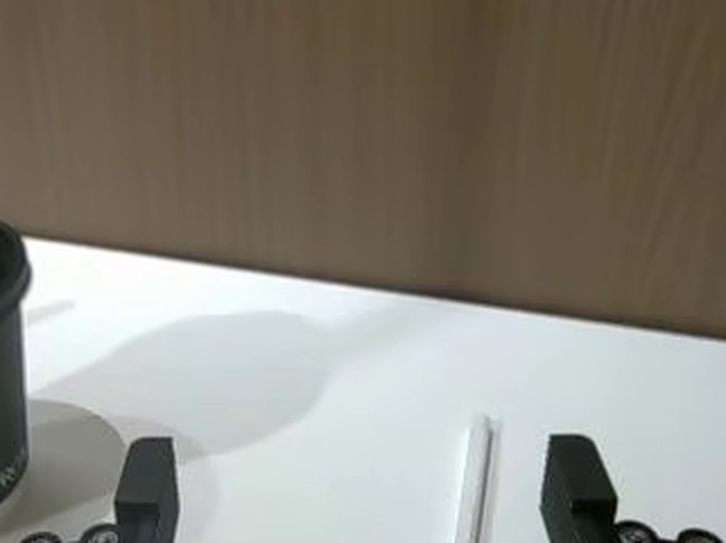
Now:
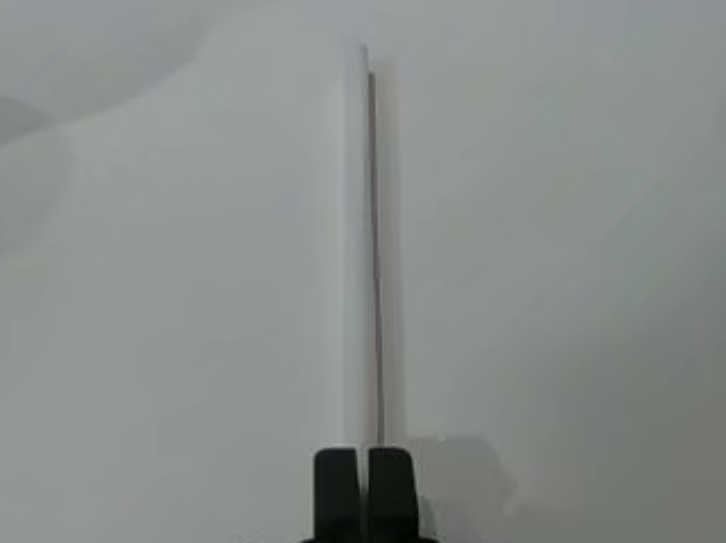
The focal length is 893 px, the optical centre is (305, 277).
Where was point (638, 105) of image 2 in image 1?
[686, 474]
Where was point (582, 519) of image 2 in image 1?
out of view
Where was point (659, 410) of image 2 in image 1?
out of view
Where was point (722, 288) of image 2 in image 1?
out of view
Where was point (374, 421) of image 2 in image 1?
out of view
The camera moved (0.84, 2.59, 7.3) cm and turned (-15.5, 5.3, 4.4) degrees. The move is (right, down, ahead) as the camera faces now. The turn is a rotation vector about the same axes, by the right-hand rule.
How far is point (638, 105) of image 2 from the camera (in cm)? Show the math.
Match in image 1: (686, 474)
Lens distortion: small
With the camera's turn undone = (686, 474) rotated by (15.5, -5.3, -4.4) degrees = (590, 202)
Shift in y = 202 - 105 = 97 px
Pixels from centre = 202 - 277 = -75 px
Depth = (focal length * move down - pixels from centre * move ahead) / shift = (893 * 2.59 - (-75) * 7.3) / 97 = (2312.87 - (-547.5)) / 97 = 2860.37 / 97 = 29.5 cm
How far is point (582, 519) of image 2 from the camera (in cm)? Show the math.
Match in image 1: out of view, so can't triangulate
Depth ~ 18.4 cm
